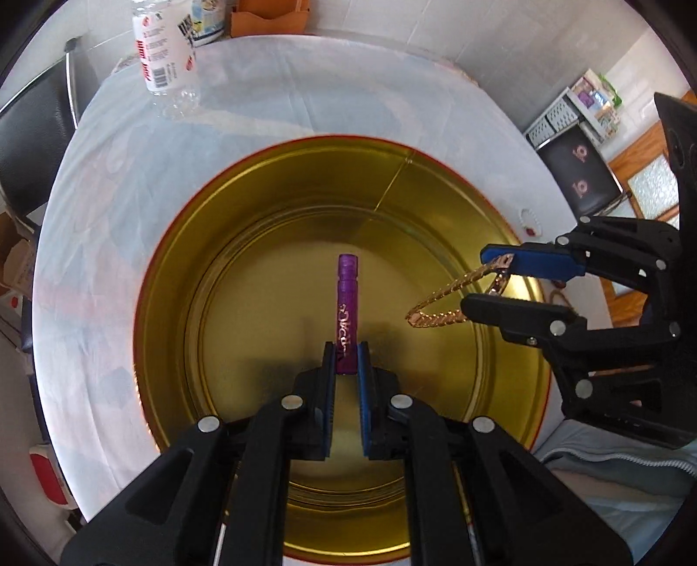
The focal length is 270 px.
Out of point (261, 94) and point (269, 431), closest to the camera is point (269, 431).
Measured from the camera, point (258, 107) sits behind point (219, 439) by 20 centimeters.
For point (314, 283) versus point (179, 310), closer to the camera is point (179, 310).
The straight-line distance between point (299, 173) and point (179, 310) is 13 centimeters.
